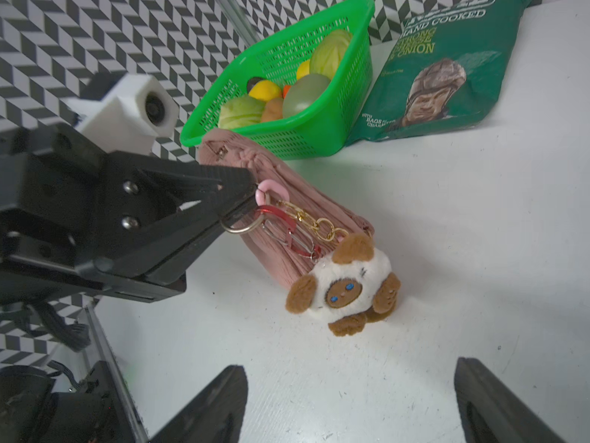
Query: Estimate the left/right move needed to align the gripper with the dark green crisp packet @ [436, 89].
Result: 4.7 inches right, more or less.
Query: If I'm looking through this camera, how far away is the dark green crisp packet?
Result: Roughly 11.9 inches from the viewpoint.
Query: To center the gripper's aim on the dark green crisp packet, which vertical direction in the camera picture?
Result: Up from the camera's view.
